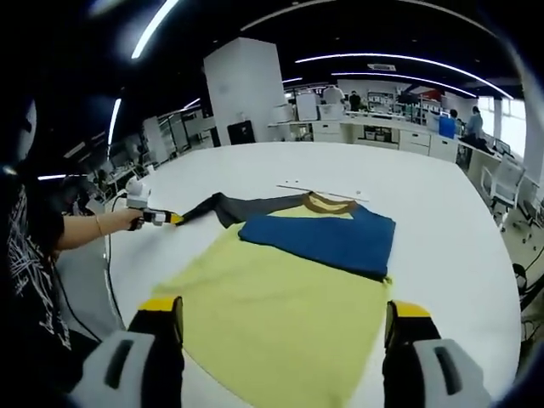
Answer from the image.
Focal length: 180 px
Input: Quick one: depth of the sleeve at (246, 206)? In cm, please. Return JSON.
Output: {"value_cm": 48}
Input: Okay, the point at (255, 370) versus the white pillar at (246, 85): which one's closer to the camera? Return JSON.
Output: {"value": "point at (255, 370)"}
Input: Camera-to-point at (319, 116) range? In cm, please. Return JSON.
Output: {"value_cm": 207}
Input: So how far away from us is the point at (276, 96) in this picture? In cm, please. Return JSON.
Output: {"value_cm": 264}
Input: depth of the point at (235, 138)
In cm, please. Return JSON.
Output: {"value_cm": 253}
